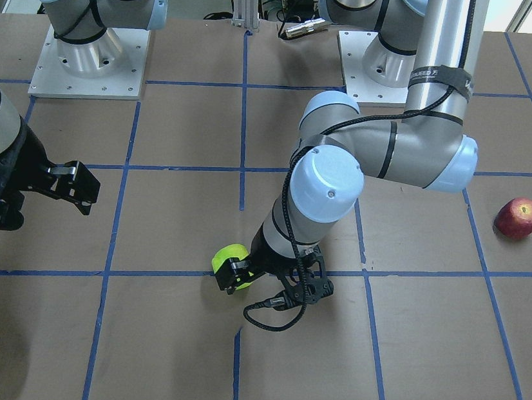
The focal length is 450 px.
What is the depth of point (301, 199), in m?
0.49
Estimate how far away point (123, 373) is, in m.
0.76
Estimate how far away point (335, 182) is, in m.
0.47
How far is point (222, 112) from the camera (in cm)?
104.2
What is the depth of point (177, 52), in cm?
114.3
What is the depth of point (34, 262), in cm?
84.4
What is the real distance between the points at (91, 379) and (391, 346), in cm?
51.7
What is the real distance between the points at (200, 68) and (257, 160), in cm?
31.1
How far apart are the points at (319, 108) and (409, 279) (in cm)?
44.3
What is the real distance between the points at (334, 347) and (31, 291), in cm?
55.8
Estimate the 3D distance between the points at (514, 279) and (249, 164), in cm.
58.1
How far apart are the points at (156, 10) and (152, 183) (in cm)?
35.4
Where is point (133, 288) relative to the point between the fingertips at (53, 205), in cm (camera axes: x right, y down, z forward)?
3.6, 15.2, 22.5
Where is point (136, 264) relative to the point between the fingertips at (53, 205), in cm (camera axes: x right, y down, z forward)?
3.3, 11.1, 25.1
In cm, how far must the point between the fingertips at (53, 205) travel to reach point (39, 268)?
29.5
